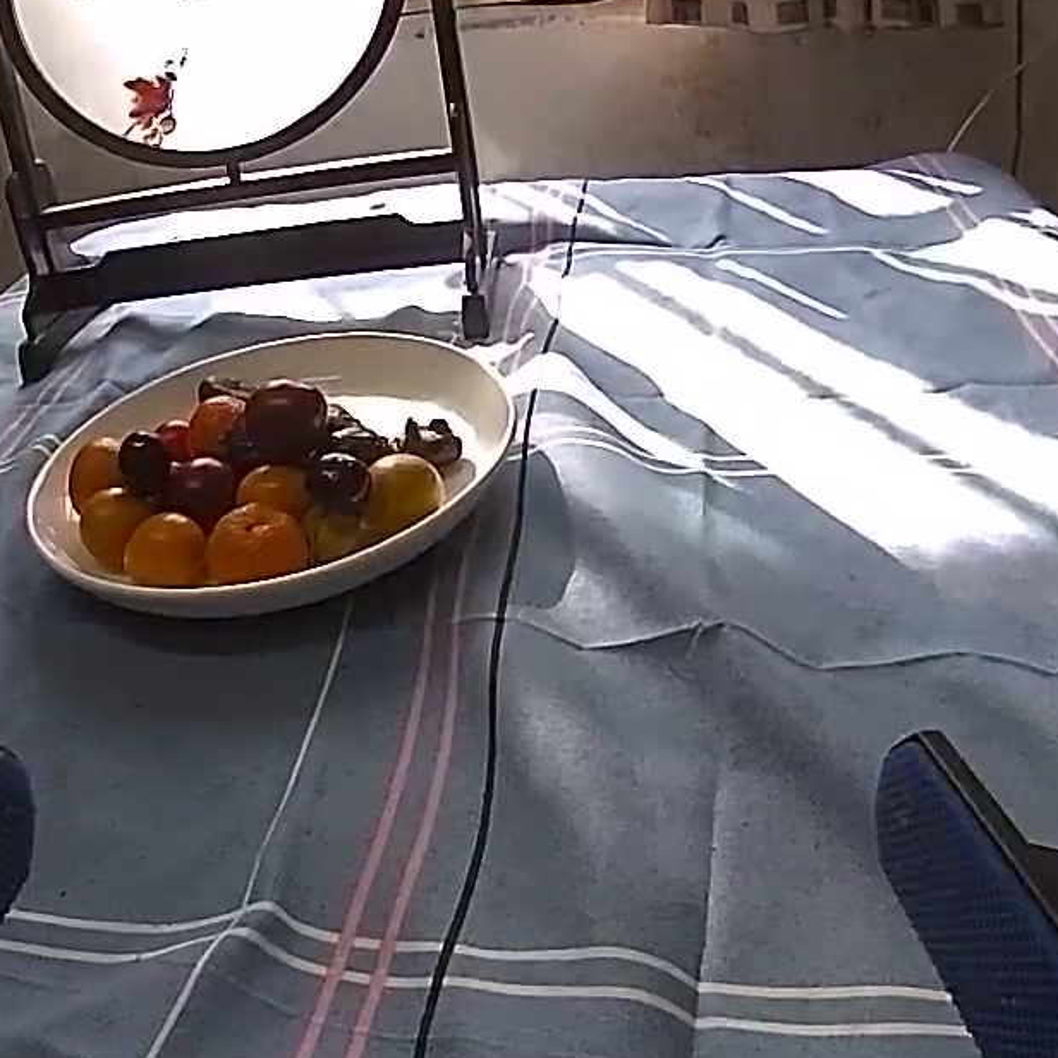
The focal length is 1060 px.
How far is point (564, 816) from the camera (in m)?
0.33
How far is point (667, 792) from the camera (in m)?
0.34
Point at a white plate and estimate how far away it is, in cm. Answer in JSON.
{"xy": [389, 375], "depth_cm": 61.5}
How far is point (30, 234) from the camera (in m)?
0.77
